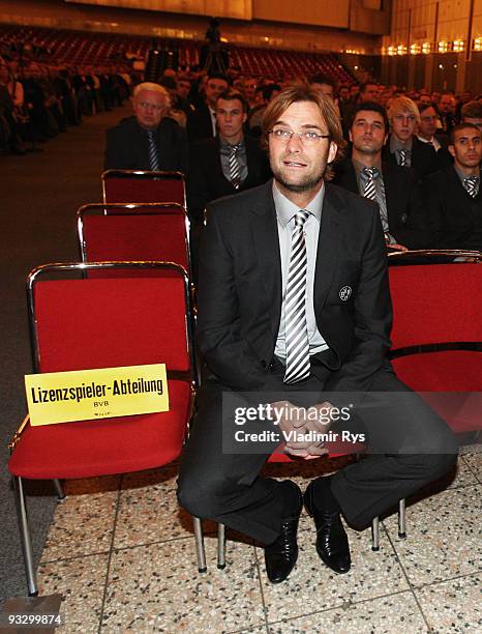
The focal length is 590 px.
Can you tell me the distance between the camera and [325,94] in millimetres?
1953

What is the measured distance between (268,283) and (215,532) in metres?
0.93

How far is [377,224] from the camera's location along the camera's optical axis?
6.64 ft

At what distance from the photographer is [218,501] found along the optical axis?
175 centimetres

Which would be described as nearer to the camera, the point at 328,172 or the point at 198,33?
the point at 328,172

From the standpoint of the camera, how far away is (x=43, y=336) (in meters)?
2.17

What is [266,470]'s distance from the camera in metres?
2.44

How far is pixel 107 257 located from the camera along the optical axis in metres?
3.07

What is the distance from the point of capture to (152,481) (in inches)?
95.3

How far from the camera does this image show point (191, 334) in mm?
2262

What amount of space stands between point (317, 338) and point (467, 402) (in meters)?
0.58

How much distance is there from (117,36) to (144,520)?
2707 cm

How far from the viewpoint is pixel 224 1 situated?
25.9 m

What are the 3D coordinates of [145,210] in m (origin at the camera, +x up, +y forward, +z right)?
(0.65, 3.61, -0.58)

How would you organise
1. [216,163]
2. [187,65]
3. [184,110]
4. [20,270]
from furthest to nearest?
1. [187,65]
2. [184,110]
3. [20,270]
4. [216,163]

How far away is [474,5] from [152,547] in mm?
21429

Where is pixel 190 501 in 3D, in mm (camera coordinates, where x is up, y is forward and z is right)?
(-543, 1738, -147)

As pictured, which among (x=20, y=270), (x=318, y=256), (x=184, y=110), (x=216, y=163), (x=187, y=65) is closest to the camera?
(x=318, y=256)

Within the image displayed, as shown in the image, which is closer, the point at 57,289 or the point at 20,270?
the point at 57,289

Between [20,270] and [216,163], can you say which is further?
[20,270]

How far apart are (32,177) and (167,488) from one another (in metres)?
8.13

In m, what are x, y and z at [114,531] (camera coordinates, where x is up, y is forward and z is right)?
(-0.77, 2.13, -0.46)

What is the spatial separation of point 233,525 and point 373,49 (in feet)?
101
